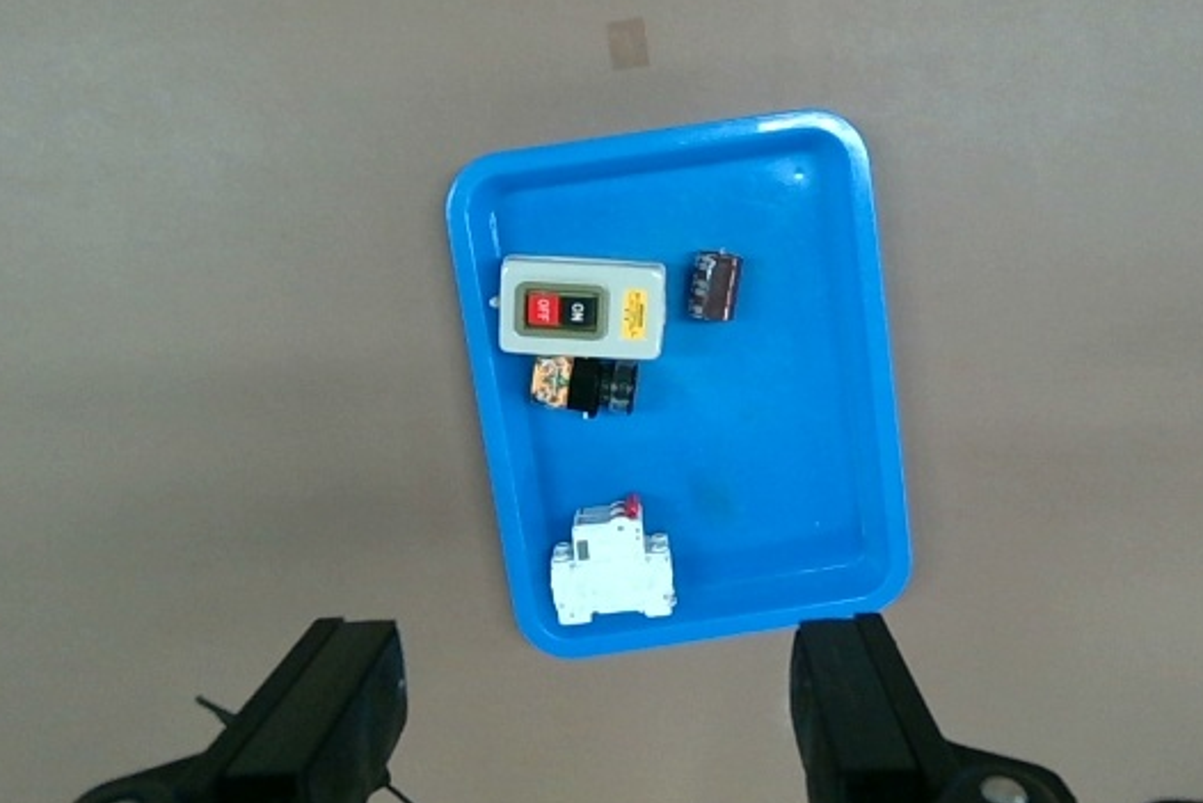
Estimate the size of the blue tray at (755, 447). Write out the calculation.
Actual size ≈ 32.7 cm
Opposite edges: (648, 133), (724, 635)
Size in the image = √((724 − 648)² + (635 − 133)²) = 508 px
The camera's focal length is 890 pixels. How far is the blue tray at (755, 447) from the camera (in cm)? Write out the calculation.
Depth = focal length × actual size ÷ size in the image = 890 × 32.7 ÷ 508 = 57.3 cm
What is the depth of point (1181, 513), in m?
0.61
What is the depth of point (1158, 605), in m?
0.62
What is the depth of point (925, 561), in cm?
61.2
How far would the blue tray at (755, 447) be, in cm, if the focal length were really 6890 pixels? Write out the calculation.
Depth = focal length × actual size ÷ size in the image = 6890 × 32.7 ÷ 508 = 443.5 cm
